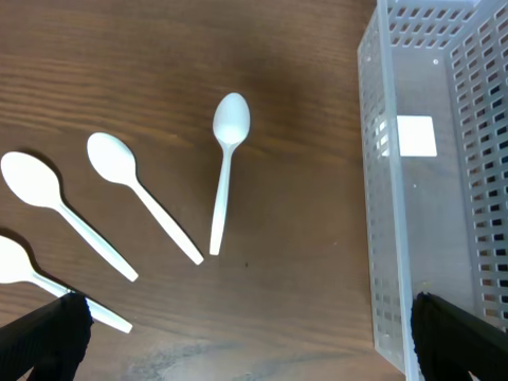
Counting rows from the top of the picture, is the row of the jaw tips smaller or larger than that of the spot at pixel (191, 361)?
smaller
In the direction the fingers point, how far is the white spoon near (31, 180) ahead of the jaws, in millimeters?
225
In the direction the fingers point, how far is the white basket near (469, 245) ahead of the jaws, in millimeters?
212
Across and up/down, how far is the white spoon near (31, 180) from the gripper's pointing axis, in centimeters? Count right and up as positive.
(-20.5, -6.2)
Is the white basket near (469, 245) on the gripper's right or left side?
right
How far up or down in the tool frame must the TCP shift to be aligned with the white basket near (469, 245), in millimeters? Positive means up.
-126
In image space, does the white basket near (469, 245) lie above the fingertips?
yes
